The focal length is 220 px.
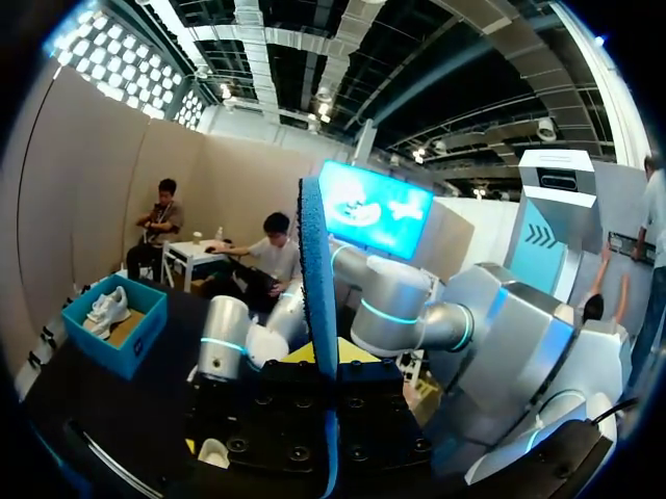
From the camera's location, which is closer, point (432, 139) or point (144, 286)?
point (144, 286)

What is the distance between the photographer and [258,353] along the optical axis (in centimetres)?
41.4

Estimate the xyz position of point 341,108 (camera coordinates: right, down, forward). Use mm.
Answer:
(310, -4337, 5495)

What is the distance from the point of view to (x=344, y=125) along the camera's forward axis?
6341mm

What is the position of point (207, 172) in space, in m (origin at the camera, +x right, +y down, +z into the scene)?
(-1.466, -0.980, 2.181)

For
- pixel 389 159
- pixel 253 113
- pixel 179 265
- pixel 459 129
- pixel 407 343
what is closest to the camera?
pixel 407 343

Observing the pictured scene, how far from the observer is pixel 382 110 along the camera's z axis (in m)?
4.723

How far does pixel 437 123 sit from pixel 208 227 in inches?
213.83

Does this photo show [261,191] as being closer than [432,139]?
Yes

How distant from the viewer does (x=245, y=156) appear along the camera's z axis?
85.23 inches

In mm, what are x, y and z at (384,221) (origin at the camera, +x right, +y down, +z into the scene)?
(469, -289, 1893)

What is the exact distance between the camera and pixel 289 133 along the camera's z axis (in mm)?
6495

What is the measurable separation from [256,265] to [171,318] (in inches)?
53.22

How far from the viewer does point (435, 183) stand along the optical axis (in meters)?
7.317

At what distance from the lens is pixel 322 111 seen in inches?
215.65

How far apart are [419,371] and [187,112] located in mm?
8127

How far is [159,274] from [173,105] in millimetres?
5282

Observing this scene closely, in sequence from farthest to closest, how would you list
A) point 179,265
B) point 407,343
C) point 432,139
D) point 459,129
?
point 432,139
point 459,129
point 179,265
point 407,343

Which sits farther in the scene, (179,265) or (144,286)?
(179,265)

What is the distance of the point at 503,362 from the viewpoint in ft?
0.989

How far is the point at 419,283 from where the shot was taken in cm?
37.8

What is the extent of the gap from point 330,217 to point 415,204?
0.783 metres

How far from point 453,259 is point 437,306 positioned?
2539 mm
